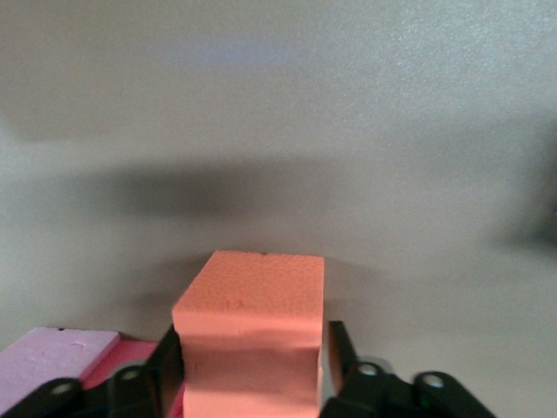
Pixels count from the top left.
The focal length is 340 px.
point (136, 198) depth (from camera) = 182 millimeters
point (21, 78) z-depth = 171 millimeters
estimated depth of point (364, 18) = 145 millimeters
point (338, 187) z-depth = 166 millimeters
viewer distance to point (73, 94) = 170 millimeters
